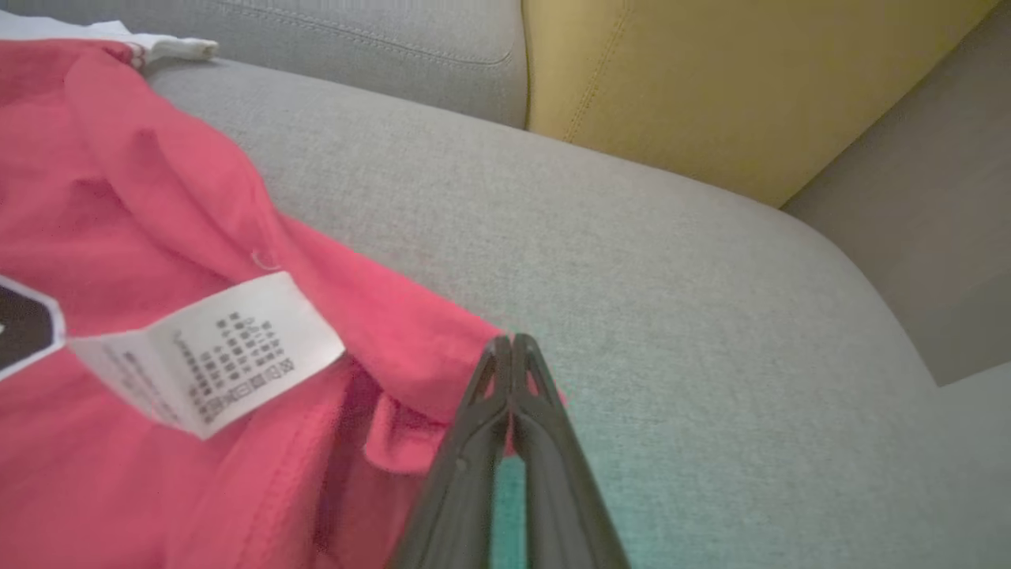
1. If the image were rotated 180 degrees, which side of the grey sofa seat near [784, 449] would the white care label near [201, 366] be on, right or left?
right
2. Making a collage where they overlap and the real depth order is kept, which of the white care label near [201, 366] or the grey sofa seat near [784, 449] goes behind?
the grey sofa seat
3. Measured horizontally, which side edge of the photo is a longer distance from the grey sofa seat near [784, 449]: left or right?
left
